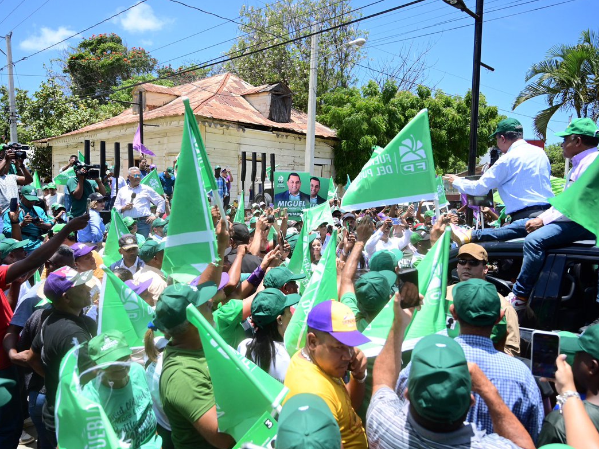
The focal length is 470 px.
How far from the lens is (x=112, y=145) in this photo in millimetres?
26085

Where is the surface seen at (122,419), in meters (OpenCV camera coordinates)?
(-0.84, 0.93, 2.21)

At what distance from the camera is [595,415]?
2.07 m

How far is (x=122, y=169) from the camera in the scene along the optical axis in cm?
2499

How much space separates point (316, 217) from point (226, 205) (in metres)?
9.45

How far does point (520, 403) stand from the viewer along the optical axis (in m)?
2.37

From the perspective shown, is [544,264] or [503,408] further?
[544,264]

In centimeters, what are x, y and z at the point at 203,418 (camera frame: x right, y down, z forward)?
(-46, 93, 224)

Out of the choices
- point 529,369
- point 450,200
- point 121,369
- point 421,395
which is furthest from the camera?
point 450,200

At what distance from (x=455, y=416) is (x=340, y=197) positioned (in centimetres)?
2692

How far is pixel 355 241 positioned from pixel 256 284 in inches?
55.3

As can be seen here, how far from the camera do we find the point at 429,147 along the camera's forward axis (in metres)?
4.80

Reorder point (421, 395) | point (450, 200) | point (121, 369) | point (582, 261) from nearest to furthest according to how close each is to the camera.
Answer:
point (421, 395), point (121, 369), point (582, 261), point (450, 200)

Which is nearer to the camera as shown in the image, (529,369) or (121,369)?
(121,369)

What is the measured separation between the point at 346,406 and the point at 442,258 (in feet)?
4.73

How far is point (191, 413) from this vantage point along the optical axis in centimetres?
227

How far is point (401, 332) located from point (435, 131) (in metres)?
25.0

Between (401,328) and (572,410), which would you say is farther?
(401,328)

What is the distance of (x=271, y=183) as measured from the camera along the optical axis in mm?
16949

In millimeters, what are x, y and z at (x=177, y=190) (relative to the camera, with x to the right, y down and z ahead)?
(-1009, -283, 3843)

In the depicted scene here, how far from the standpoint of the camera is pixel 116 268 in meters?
4.96

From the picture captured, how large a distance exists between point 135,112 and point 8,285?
23985mm

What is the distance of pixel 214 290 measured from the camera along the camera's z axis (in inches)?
117
